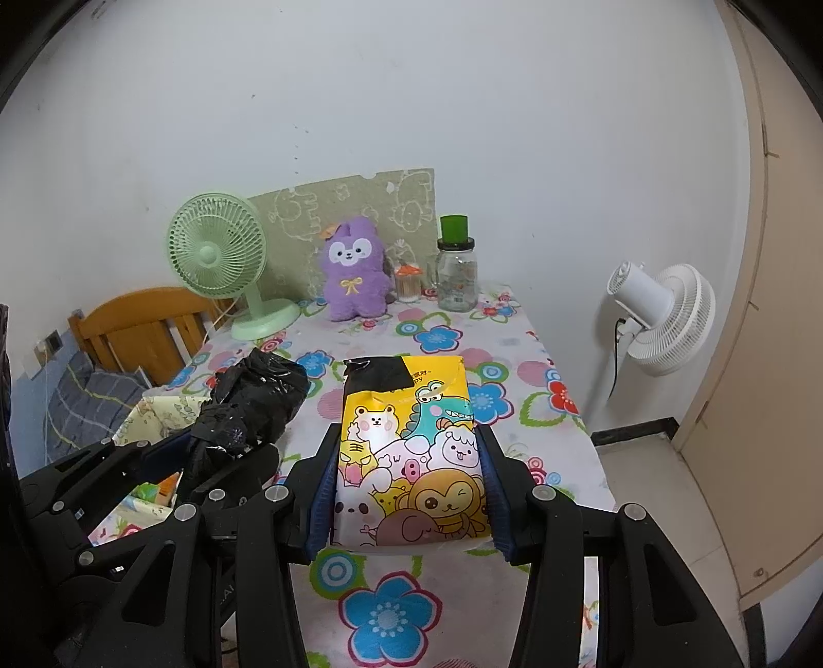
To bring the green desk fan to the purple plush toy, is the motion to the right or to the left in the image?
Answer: right
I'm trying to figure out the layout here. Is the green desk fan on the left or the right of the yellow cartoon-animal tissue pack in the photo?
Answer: left
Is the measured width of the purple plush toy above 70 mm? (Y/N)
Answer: Y
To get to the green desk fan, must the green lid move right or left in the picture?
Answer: left
